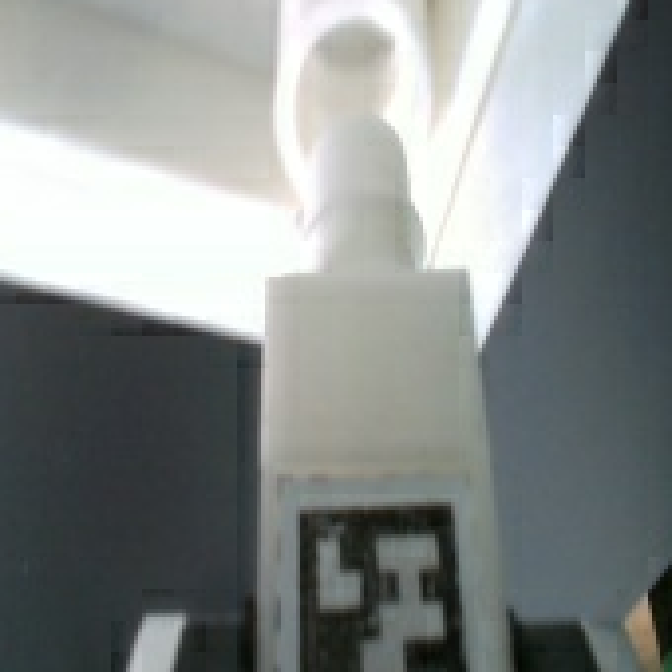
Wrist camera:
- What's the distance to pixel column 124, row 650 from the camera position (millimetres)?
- 309 mm
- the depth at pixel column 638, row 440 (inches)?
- 9.5 in
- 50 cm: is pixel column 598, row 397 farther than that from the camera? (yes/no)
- no
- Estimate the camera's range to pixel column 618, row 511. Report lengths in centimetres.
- 26.6 cm
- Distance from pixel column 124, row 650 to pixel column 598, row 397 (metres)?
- 0.228 m
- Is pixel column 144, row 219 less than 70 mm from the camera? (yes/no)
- no
